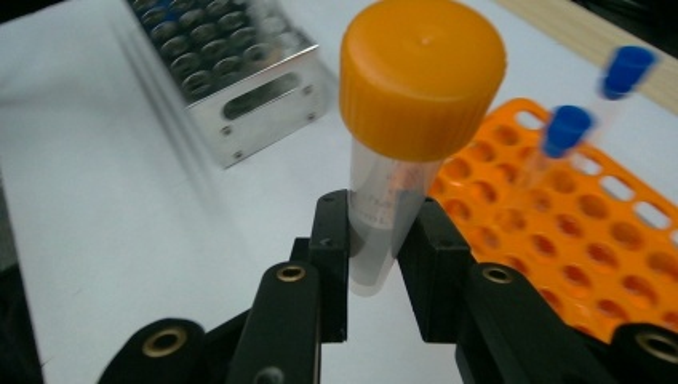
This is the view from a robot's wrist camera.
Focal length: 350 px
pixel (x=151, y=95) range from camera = 13.4 in
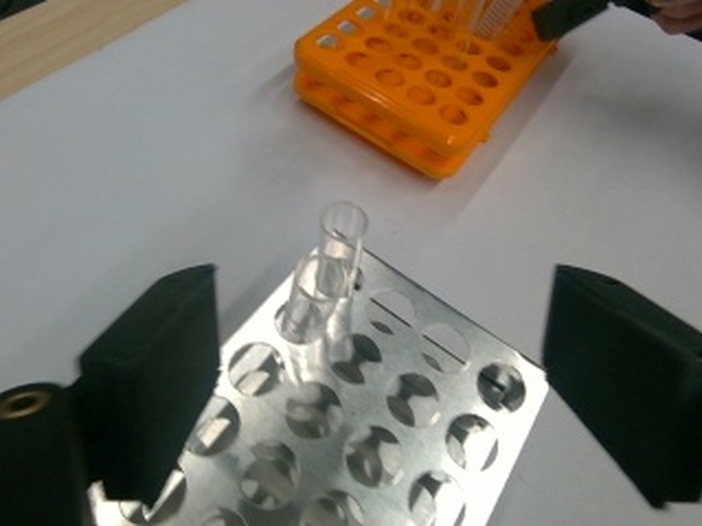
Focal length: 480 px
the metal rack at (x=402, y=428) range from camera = 6.1 in
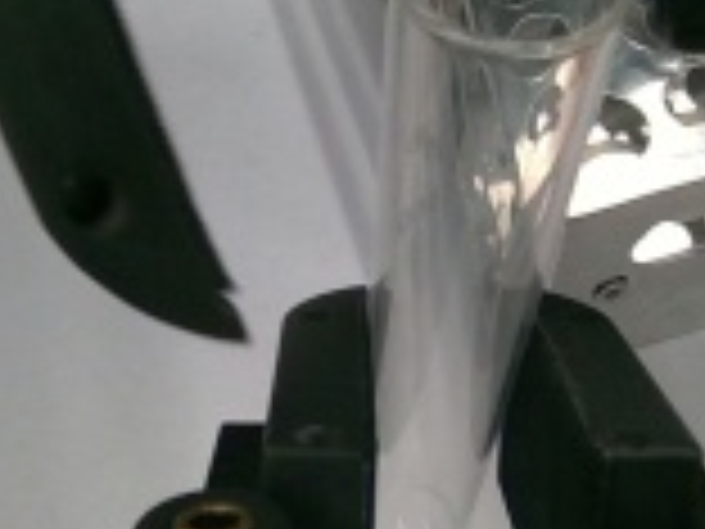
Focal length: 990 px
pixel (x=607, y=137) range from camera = 7.8 in
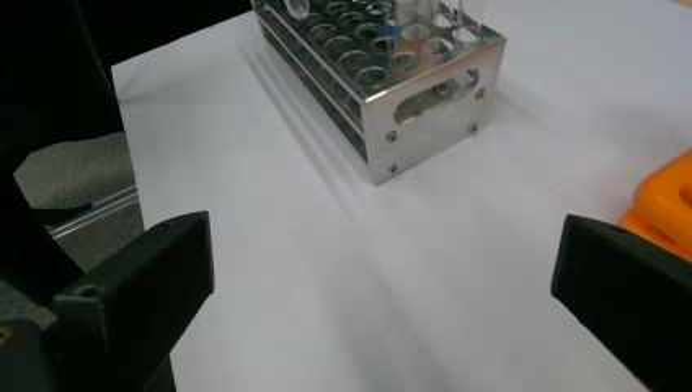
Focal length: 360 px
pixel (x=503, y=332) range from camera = 7.3 in
